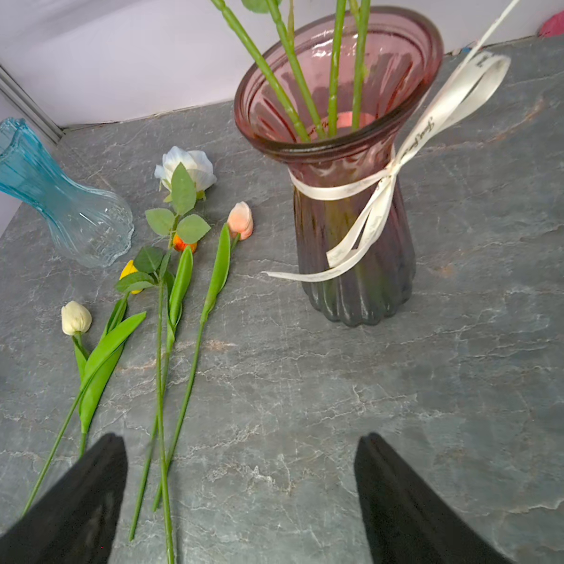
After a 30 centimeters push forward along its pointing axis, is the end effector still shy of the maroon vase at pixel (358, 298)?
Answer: nope
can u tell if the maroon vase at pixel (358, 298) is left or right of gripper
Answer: Right, judging by the image.
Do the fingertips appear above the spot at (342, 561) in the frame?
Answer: Yep.
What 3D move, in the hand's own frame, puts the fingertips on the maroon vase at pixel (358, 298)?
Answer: Move 9.9 centimeters right, 4.7 centimeters down and 16.5 centimeters forward.
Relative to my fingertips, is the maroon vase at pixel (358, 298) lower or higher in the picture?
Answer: In the picture, the maroon vase at pixel (358, 298) appears higher than the fingertips.
